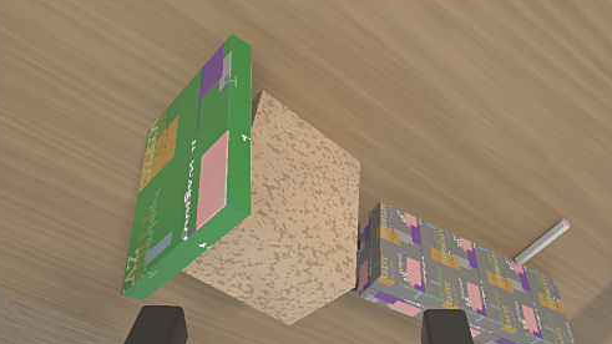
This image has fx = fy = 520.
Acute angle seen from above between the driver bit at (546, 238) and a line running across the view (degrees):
65
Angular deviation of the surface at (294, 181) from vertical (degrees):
0
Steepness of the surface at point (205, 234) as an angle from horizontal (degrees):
12
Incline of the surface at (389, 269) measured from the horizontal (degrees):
90
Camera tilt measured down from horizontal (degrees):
47
